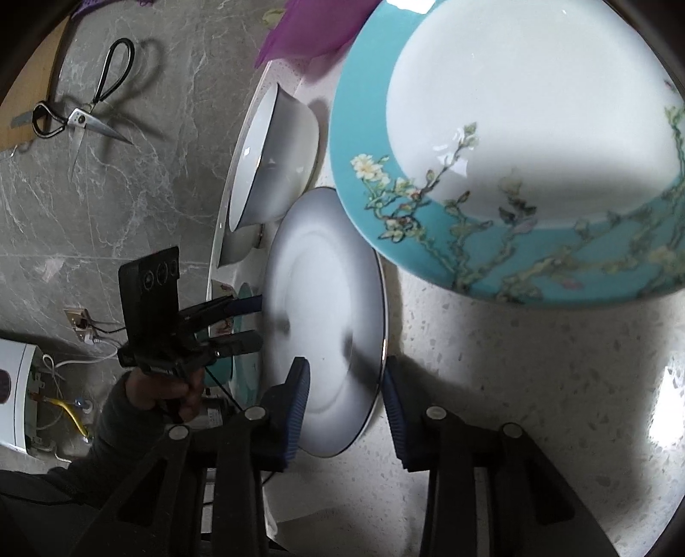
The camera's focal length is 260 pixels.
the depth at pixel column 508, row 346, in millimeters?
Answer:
It's 80 millimeters away.
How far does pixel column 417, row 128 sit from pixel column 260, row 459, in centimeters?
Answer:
Best guess: 16.0 centimeters.
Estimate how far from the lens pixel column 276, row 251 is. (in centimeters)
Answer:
Roughly 26.2 centimeters from the viewpoint.
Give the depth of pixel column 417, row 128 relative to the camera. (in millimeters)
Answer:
It's roughly 112 millimeters from the lens.
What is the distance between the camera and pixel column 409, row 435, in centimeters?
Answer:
It's about 7.7 centimeters away.
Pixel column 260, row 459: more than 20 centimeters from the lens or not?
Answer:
No
